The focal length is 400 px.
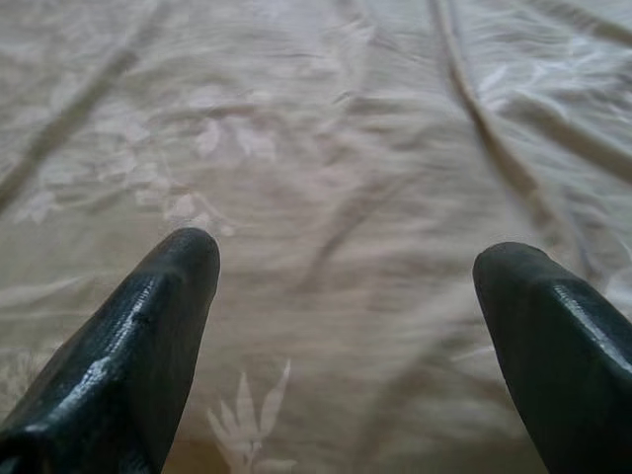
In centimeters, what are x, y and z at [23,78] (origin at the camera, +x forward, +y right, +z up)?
(37.0, -27.4, 14.7)

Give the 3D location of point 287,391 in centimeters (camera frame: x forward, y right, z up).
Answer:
(22.8, -1.6, -9.0)

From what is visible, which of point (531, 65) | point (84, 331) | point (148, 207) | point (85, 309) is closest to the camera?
point (84, 331)

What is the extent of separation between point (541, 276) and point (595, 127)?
0.314 m

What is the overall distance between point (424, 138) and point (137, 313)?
0.947 ft

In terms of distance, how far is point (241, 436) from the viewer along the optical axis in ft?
0.733

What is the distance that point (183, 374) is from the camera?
0.259ft

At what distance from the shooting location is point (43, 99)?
35.4 cm

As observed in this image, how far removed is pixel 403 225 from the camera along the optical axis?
0.275m

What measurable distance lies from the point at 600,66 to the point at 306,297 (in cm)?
34.1

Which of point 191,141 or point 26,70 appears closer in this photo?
point 191,141

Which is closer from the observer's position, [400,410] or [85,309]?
[400,410]

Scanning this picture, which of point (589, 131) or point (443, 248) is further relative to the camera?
point (589, 131)

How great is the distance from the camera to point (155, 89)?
0.359 m

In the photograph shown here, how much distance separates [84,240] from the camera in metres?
0.279

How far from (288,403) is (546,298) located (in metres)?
0.186

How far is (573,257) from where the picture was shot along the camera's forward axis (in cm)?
25.6

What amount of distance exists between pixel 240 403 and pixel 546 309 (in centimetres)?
19.6

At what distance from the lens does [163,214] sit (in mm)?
289

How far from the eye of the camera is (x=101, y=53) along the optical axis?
0.386 metres

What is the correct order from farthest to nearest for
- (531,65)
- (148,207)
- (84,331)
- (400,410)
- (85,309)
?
(531,65)
(148,207)
(85,309)
(400,410)
(84,331)

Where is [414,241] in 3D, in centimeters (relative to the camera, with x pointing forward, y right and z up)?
(26.9, 6.6, -0.4)

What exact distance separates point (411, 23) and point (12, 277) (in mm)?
410
